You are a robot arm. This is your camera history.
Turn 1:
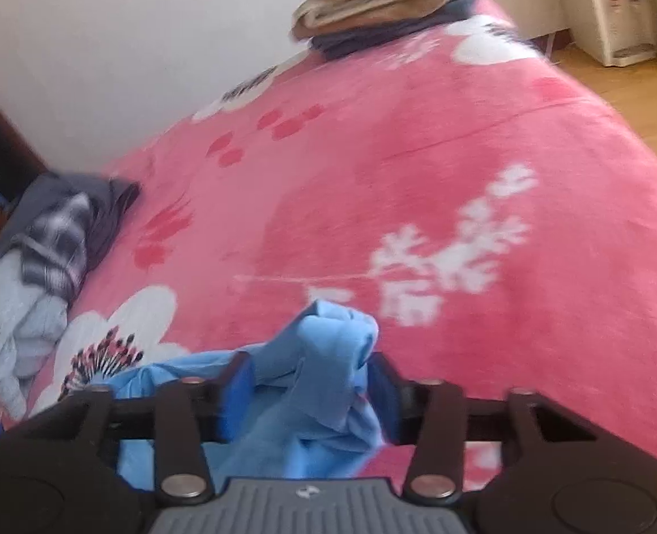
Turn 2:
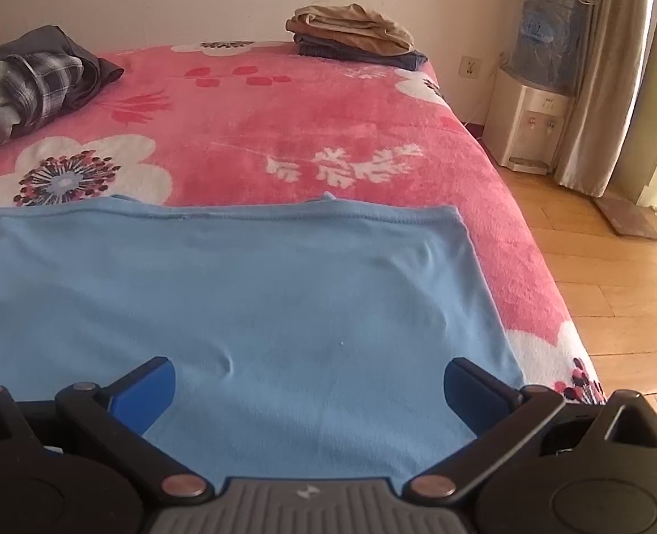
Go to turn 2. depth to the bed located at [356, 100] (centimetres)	55.5
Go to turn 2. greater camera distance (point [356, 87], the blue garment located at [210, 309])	point [356, 87]
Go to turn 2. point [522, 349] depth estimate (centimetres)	25.7
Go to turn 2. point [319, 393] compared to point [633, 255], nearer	point [319, 393]
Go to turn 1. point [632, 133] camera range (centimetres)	21.1
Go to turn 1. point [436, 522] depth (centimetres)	5.0
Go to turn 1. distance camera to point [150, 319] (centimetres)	32.2
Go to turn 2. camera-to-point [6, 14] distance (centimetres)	127.0
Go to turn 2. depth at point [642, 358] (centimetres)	87.9
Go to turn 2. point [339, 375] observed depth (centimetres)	23.1
